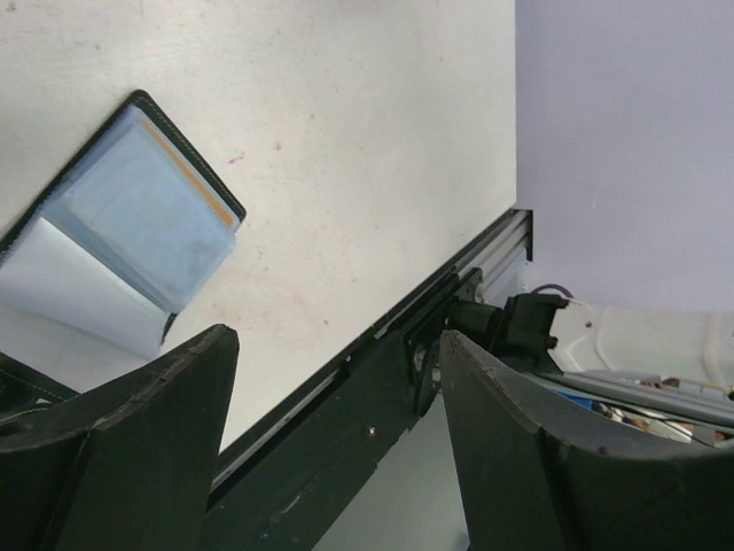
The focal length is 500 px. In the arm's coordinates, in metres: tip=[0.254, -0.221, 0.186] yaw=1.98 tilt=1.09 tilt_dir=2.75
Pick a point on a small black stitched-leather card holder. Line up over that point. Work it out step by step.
Small black stitched-leather card holder: pixel (63, 307)
Going straight down, the gripper lands at: (67, 269)
Offset right in the image ≈ -0.004 m
Offset up in the image ≈ -0.019 m
Image right, in the arm's axes = (cos(yaw), sin(yaw)) = (cos(1.98), sin(1.98)) = (-0.398, 0.917)
Image up, in the arm's axes = (-sin(yaw), cos(yaw)) = (-0.917, -0.398)
Move = offset right × image right + offset up × image up = -0.004 × (-0.398, 0.917) + (-0.019) × (-0.917, -0.398) = (0.019, 0.004) m
Target = tip + move = (0.254, -0.221) + (0.019, 0.004) = (0.273, -0.217) m
Length of the move = √(0.019² + 0.004²) = 0.019 m
Lined up before moving (within 0.02 m)? 0.019 < 0.02, so yes
